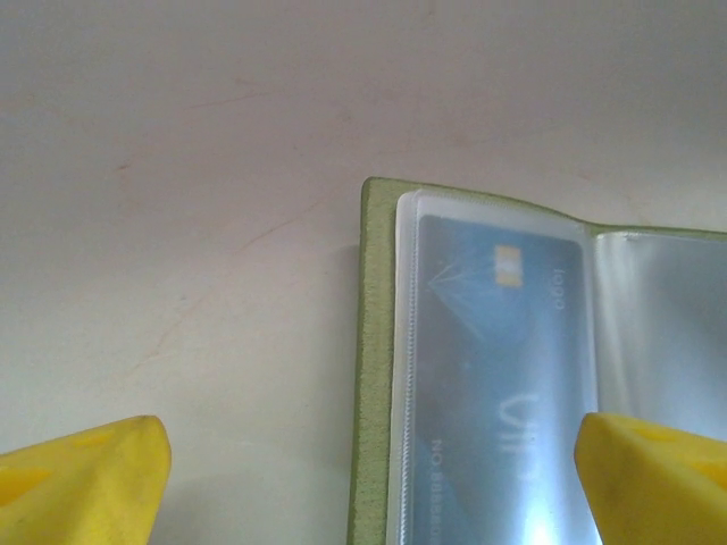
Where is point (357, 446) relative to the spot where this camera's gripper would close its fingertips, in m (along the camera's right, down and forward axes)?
(-0.003, 0.007, 0.012)

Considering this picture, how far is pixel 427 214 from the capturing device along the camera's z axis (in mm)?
121

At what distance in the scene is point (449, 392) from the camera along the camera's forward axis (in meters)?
0.11

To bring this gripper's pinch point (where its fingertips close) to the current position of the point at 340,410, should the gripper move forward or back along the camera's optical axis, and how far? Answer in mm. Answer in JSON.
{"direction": "forward", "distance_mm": 35}

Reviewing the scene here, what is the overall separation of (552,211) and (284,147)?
0.09 meters

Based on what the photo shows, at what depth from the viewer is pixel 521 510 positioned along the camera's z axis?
0.11 meters

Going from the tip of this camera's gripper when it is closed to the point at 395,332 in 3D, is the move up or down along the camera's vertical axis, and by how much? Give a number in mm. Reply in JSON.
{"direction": "up", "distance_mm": 20}

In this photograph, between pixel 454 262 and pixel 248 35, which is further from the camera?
pixel 248 35

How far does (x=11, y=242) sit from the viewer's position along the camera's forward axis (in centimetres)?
12.8

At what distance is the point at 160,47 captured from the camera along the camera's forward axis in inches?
5.72

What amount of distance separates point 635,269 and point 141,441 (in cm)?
14.8

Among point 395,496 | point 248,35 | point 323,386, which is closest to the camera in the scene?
point 395,496

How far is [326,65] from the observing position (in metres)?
0.15

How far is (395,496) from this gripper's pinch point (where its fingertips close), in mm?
22

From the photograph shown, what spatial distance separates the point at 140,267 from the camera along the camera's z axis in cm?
13.0

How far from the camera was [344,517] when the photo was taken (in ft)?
0.40

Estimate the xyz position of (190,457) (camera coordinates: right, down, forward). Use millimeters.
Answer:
(-48, 51, 122)

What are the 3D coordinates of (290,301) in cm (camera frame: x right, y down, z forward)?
(-2.2, 0.9, 13.3)

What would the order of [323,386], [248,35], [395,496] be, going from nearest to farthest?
[395,496] < [323,386] < [248,35]

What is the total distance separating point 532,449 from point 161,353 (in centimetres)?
10.4

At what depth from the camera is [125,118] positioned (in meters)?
0.14

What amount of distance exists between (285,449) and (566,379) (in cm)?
8.1

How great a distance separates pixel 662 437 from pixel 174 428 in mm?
115

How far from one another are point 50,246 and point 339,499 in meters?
0.11

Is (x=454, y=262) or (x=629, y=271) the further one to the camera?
(x=629, y=271)

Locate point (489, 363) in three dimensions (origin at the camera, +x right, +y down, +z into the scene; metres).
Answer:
(0.033, 0.024, 0.117)
